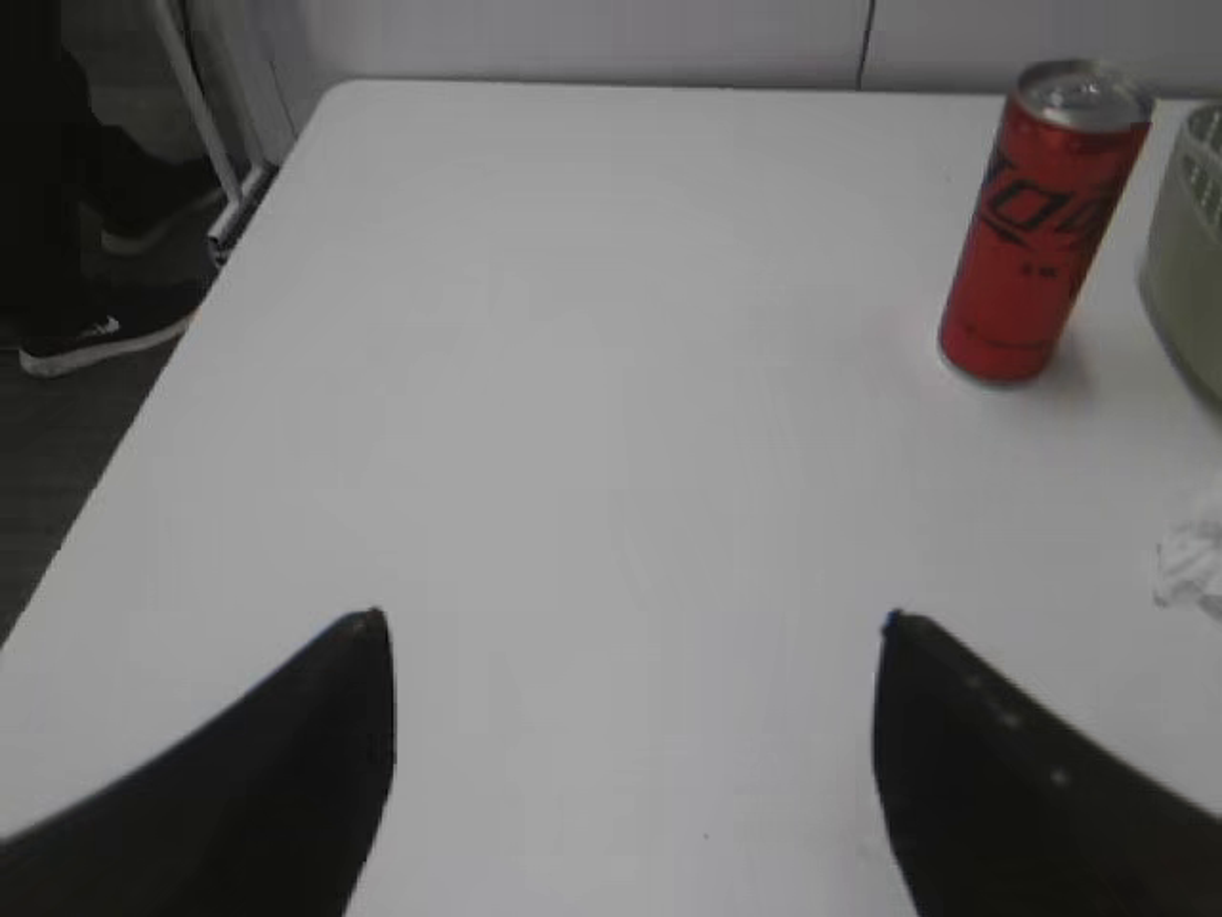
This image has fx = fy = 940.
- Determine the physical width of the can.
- 2.2in
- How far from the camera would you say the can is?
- 15.6in
